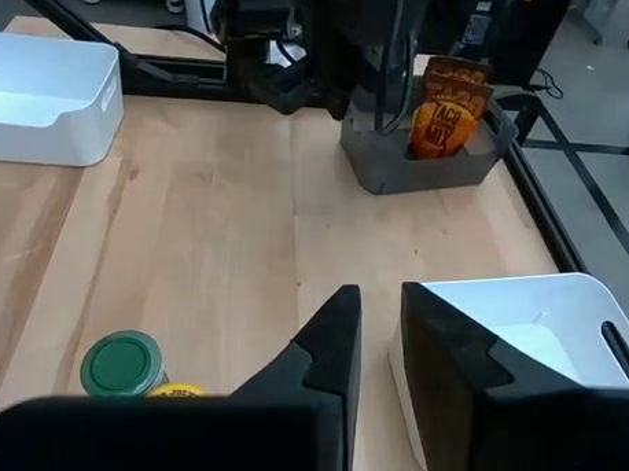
A vertical partition drawn in the image halfway between the green-lidded jar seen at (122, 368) and the orange packet seen at (447, 118) splits the picture in two. Which part holds the orange packet seen at (447, 118): left or right?
Answer:
Right
If paint floods the photo upward from the bottom, does the green-lidded jar stay clear of it longer than the orange packet seen at (447, 118)?
Answer:
No
Which way should a wrist camera swing, right or left, to re-center its view from the orange packet seen at (447, 118) to the green-lidded jar?
Answer:
Left
Suppose you tipped the photo onto its side so its top edge faced right. Which of the orange packet seen at (447, 118) or the green-lidded jar would sit nearer the right edge?
Answer:
The orange packet
If pixel size alone were used to judge real size, would that method overestimate or underestimate the orange packet seen at (447, 118) relative to the green-lidded jar?
Answer:
Underestimate
If the green-lidded jar were moved to exactly where the orange packet seen at (447, 118) is, would it look bigger in the photo?
Answer:
No
